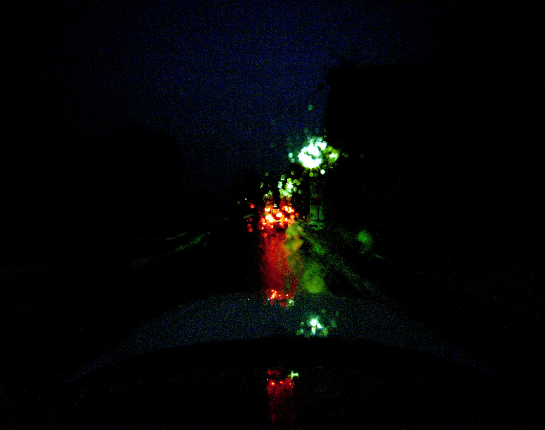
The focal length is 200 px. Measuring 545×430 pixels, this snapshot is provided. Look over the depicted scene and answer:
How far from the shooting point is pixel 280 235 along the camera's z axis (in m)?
14.0

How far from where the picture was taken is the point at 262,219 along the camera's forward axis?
17444 millimetres

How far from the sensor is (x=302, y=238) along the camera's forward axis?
40.1ft

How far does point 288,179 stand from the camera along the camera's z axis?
56.1 m

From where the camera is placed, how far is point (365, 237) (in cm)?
739

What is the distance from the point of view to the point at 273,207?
54.9 meters

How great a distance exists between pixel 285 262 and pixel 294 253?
119 cm

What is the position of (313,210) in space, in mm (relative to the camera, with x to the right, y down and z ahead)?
(4811, -434, 26400)

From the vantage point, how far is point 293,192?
53.6 m

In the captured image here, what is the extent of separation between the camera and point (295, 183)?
52.5 metres

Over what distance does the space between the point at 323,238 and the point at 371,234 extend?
3.88 m

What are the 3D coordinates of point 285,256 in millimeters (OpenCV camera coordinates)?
(352, 1550, 7572)

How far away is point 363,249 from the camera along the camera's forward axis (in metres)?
7.38

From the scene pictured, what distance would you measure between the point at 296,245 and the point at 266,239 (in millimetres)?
2511

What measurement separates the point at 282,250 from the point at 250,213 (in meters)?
43.4

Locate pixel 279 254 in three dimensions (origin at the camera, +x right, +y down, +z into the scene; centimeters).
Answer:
(12, 157, 783)
